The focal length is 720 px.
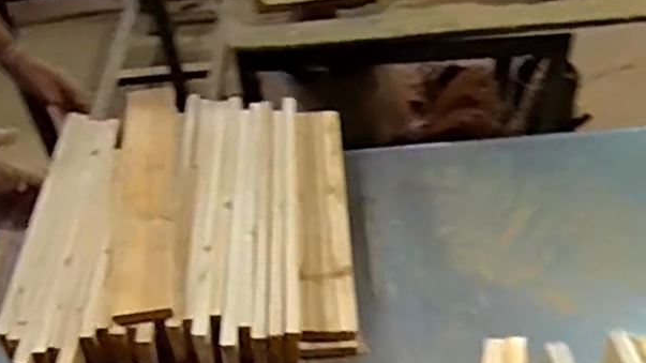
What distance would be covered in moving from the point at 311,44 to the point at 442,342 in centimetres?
84.7

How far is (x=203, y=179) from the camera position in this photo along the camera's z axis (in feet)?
3.66

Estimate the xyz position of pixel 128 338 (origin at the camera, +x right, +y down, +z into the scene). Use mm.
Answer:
(-255, 207, 924)

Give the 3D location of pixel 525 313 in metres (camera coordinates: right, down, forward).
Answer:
(0.272, 0.179, 0.958)

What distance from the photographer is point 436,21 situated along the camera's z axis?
1585 millimetres

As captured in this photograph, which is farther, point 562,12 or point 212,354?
point 562,12

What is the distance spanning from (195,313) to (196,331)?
2.7cm

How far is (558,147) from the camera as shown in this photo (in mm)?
1189

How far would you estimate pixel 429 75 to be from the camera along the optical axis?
2.12m

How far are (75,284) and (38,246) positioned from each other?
0.10 m

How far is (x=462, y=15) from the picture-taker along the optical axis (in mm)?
1591

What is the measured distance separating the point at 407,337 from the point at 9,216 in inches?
28.65

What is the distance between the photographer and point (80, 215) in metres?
1.07

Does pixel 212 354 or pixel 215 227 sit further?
pixel 215 227

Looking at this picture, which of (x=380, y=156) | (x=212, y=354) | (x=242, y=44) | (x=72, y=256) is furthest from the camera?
(x=242, y=44)

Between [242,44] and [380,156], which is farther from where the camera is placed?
[242,44]

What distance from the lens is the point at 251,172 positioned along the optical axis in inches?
44.87

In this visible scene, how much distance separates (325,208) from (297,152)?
0.425 feet

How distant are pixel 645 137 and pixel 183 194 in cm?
76.8

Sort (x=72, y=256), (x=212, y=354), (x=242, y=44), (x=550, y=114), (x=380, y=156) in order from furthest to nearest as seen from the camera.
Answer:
(x=550, y=114), (x=242, y=44), (x=380, y=156), (x=72, y=256), (x=212, y=354)

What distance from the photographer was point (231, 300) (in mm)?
937

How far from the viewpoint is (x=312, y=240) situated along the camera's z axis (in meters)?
1.04

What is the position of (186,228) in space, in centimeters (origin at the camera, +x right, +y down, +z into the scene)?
(-19.6, 6.9, 102.7)
